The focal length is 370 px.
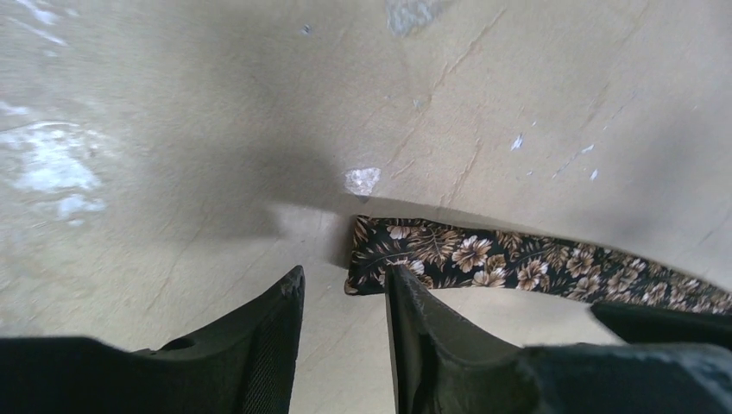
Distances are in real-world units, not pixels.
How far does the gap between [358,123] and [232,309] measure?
0.103 metres

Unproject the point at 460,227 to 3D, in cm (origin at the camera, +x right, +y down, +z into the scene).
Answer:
(4.7, 0.9, 19.7)

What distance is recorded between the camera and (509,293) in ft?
0.815

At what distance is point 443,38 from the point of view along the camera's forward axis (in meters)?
0.150

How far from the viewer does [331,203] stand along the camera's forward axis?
6.52 inches

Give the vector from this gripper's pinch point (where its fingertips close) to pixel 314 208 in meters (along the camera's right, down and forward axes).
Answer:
(-0.017, -0.026, 0.015)

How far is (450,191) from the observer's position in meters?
0.188

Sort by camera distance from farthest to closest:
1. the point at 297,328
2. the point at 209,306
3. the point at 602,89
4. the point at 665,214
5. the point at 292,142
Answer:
the point at 665,214, the point at 602,89, the point at 209,306, the point at 292,142, the point at 297,328

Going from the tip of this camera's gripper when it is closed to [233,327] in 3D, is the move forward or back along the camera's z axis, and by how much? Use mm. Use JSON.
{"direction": "back", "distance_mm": 63}

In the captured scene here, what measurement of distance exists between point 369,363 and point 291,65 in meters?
0.176

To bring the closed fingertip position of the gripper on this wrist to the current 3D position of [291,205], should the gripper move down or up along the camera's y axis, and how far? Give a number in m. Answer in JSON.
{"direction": "up", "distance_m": 0.027}

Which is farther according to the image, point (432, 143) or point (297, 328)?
point (432, 143)

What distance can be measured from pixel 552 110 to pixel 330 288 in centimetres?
14.5

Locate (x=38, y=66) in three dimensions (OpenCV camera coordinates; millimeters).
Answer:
(-98, -42, 108)

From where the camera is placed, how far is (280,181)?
0.499 feet

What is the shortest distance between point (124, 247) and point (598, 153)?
0.245 meters

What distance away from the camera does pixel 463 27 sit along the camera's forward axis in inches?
5.94

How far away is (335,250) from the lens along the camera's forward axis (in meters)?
0.178

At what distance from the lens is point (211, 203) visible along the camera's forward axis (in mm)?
146

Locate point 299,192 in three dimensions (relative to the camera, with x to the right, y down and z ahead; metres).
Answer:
(-0.031, -0.008, 0.157)

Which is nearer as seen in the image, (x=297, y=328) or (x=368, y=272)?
(x=297, y=328)

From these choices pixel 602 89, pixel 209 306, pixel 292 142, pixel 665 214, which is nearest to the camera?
pixel 292 142

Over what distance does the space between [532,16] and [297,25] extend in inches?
4.05

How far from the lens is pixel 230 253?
15.8 centimetres

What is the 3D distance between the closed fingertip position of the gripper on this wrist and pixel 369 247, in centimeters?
2.1

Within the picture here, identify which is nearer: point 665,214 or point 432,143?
point 432,143

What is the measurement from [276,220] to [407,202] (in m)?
0.063
